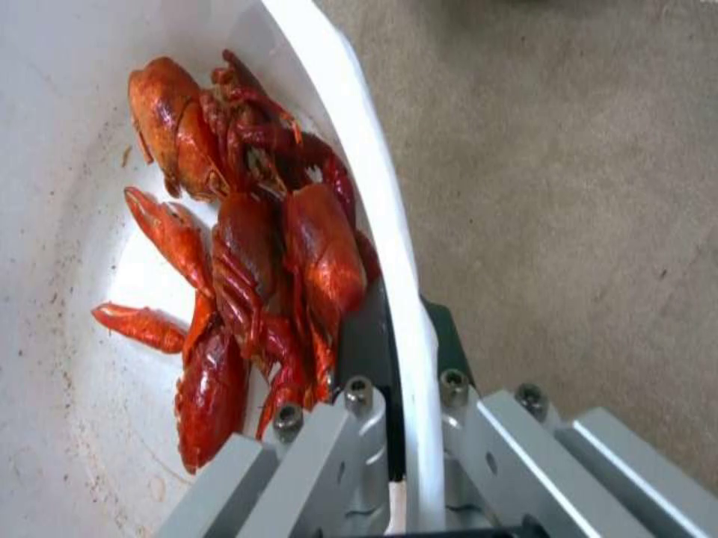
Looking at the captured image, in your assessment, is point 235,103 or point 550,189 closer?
point 235,103

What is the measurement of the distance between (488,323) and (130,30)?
685 millimetres

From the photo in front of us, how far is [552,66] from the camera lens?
62.6 cm

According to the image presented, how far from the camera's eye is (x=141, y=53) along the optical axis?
161mm

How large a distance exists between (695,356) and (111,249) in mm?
795

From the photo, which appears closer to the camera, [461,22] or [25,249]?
[25,249]

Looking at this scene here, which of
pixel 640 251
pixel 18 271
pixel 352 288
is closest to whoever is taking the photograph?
pixel 352 288

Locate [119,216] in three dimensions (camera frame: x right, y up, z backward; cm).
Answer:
(-12.4, 2.2, -18.5)

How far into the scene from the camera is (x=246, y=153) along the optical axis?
0.149m

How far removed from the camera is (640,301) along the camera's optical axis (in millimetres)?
609

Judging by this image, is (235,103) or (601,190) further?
(601,190)

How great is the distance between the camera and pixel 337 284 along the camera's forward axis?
12.4 centimetres

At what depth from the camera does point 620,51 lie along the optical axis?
1.897 feet

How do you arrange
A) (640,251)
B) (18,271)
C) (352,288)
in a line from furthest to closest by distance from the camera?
1. (640,251)
2. (18,271)
3. (352,288)

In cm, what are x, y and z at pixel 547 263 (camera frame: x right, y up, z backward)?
(33.8, 1.4, -66.3)

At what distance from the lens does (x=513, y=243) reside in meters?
0.686

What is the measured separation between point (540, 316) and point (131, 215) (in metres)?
0.674

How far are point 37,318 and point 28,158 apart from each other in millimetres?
59

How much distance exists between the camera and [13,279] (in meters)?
0.172

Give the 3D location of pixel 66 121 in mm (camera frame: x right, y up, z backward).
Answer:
(-136, 53, -166)

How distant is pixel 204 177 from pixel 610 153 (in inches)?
25.95

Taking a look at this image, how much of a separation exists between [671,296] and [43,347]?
78.0 cm

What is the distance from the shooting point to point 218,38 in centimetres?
15.3
